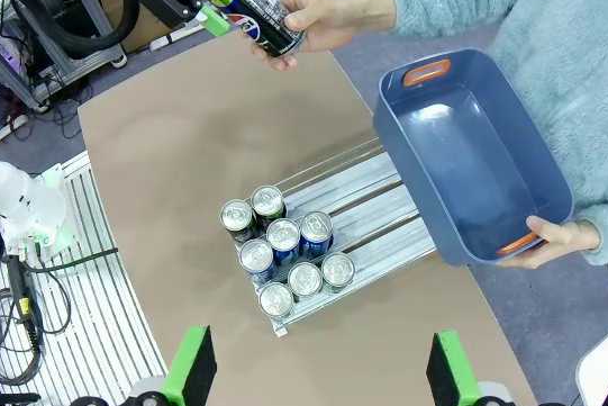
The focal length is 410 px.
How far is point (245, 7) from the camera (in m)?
0.375
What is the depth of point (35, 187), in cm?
76.5
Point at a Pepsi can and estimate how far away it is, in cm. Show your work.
Location: (317, 227)
Edges: (302, 236), (332, 233)
Apparent size = sqrt((332 - 302)^2 + (236 - 233)^2) = 30 px
Actual size: about 4.6 cm
Depth = focal length * actual size / apparent size = 410 * 4.6 / 30 = 62.9 cm
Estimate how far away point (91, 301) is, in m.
0.841
